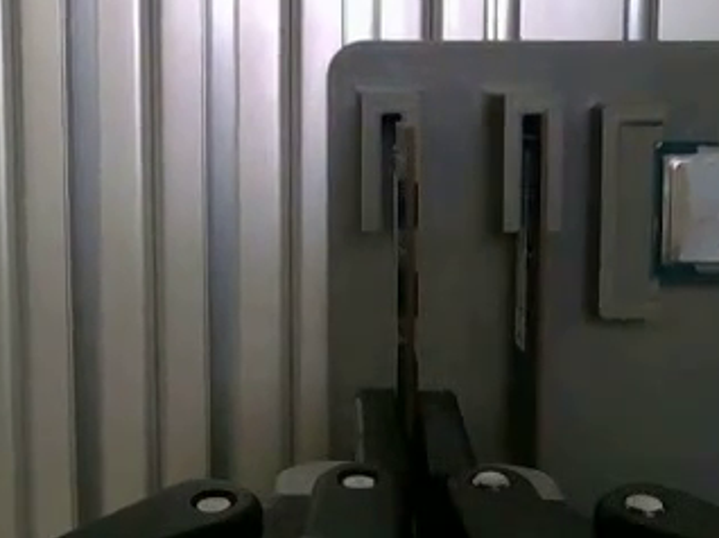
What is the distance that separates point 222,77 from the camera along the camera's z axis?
249 millimetres

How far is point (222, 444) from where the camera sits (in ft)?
0.881

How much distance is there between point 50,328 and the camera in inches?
10.29

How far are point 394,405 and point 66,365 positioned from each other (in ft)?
0.446

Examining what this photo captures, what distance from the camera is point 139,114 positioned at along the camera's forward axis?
0.250 metres

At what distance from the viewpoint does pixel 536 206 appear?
9.20 inches

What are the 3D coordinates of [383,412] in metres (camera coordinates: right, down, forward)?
(0.004, 0.024, 0.157)

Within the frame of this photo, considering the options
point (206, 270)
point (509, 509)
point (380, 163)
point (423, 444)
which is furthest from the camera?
point (206, 270)

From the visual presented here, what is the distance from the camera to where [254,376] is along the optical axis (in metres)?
0.265

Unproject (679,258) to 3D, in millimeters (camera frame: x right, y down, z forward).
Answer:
(85, -3, 240)

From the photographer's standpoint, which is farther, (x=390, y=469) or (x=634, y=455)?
(x=634, y=455)

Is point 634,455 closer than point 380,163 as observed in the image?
No

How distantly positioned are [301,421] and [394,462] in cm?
13.6

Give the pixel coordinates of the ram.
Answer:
(405, 256)

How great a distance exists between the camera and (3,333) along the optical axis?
0.261 m

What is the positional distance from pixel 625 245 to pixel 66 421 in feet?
0.548

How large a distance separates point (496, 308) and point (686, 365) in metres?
0.056

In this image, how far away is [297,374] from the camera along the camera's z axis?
265 mm
